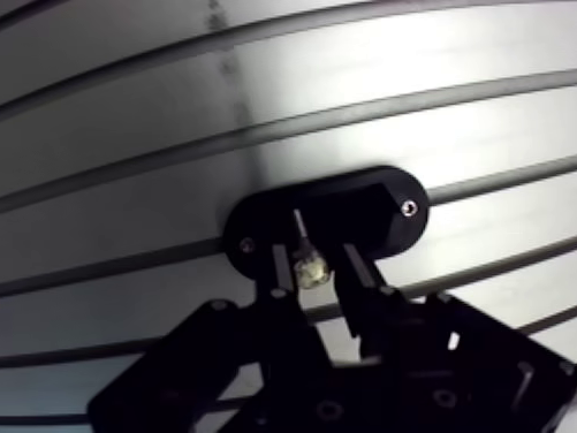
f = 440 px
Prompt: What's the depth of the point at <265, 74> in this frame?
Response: 205mm.

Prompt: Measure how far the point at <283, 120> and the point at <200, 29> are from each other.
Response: 61mm.

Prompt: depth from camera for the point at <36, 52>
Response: 193mm.

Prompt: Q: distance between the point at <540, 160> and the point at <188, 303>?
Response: 214mm.

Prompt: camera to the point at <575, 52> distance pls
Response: 209mm.

